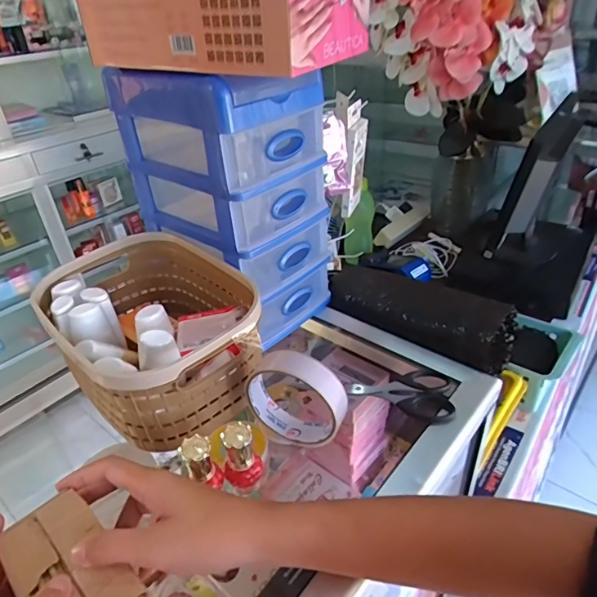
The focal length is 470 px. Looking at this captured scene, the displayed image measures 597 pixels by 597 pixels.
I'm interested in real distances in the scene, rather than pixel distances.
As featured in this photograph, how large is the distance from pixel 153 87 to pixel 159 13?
65mm

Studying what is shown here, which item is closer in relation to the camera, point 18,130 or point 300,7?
point 300,7

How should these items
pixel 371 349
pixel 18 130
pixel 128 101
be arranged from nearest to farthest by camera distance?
1. pixel 128 101
2. pixel 371 349
3. pixel 18 130

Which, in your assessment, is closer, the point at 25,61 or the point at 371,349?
the point at 371,349

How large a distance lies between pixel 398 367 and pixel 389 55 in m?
0.836

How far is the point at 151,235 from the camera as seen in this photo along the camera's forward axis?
1.614 ft

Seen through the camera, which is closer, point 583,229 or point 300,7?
point 300,7

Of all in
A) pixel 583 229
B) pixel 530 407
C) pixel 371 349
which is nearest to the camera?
pixel 371 349

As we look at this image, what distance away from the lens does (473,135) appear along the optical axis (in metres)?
1.057

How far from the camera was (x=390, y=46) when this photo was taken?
1042mm

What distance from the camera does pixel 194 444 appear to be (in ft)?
1.112

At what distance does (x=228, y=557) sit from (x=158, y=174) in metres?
0.361

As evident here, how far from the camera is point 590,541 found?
0.279 meters

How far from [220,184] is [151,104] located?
101 mm

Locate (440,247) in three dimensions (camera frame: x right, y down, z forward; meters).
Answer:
(0.344, -0.122, 1.130)

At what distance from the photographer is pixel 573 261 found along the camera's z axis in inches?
39.34

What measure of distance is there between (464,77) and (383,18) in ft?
0.756

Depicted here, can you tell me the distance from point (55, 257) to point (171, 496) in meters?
1.634

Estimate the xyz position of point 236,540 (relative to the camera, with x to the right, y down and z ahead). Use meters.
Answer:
(-0.037, 0.144, 0.278)

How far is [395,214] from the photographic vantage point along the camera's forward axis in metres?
1.225

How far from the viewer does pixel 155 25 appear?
0.367 metres

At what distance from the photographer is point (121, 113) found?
461mm

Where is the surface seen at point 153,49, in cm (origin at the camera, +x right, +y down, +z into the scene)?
(-11.7, -20.2, 37.8)
